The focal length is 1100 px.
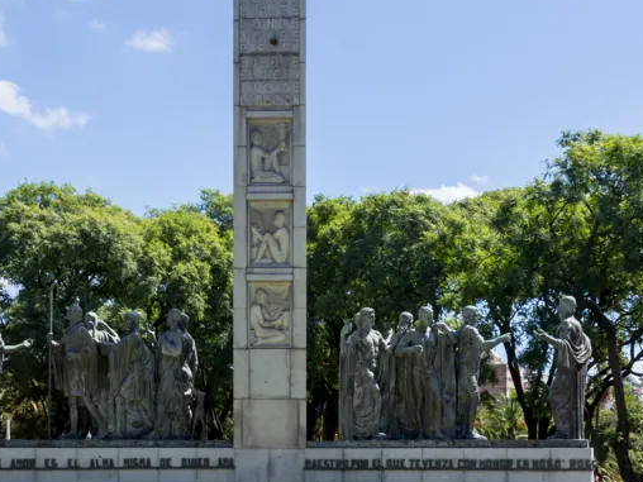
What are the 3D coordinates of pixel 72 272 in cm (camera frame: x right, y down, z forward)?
(-691, 87, 3037)

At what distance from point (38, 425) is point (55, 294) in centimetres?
808

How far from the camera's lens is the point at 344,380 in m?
18.0

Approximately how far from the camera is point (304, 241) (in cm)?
1782

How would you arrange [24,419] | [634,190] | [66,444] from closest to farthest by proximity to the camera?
1. [66,444]
2. [634,190]
3. [24,419]

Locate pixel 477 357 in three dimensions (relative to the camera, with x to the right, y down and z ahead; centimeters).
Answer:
(249, 186, 1772)

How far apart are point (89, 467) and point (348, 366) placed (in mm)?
4485

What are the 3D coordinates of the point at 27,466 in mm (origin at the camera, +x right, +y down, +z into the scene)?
(-4637, 3544, 16964)

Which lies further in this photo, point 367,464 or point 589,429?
point 589,429

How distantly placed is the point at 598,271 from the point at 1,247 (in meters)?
16.4

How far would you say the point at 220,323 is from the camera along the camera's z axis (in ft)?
104

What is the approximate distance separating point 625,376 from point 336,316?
8.42m

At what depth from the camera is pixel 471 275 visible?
99.6ft

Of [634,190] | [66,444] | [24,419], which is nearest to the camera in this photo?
[66,444]

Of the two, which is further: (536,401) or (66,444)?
(536,401)

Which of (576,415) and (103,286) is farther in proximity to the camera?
(103,286)

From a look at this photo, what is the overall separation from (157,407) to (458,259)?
14822mm

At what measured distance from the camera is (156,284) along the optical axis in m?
30.8

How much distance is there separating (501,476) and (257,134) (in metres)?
6.64

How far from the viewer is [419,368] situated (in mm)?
17738

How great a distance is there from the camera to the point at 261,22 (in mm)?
18113

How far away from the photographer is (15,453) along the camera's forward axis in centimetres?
1698

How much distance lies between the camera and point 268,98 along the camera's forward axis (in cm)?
1801
